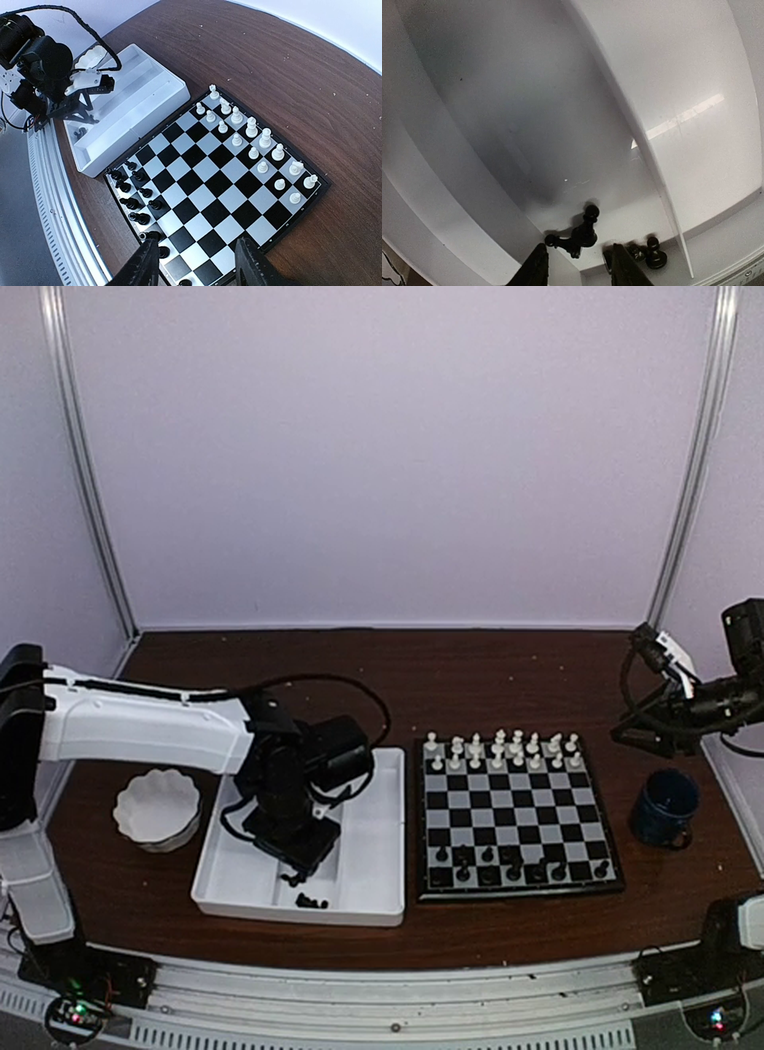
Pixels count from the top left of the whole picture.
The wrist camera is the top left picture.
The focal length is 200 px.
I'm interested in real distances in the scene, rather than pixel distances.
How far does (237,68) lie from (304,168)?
25.6cm

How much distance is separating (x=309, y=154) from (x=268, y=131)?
0.303 ft

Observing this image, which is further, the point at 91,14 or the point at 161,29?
the point at 91,14

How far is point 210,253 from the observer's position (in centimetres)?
25.3

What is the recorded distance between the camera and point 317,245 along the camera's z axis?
0.755 feet

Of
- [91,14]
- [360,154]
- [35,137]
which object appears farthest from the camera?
[91,14]

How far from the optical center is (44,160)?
445 mm

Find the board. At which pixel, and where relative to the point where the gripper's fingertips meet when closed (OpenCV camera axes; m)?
(221, 173), offset (0.040, -0.006, 0.213)

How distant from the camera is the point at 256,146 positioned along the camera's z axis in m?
0.309

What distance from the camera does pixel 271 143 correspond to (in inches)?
11.99

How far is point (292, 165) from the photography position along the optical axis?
0.270m

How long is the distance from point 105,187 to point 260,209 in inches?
11.20

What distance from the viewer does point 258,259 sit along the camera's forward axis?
7.0cm

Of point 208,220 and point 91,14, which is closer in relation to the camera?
point 208,220

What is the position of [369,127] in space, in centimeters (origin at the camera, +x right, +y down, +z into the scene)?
(33.0, -2.6, 28.2)

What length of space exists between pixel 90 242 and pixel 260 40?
0.588m

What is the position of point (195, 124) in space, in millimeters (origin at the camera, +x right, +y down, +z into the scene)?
(1, -31, 358)

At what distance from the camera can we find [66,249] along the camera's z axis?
0.315 metres
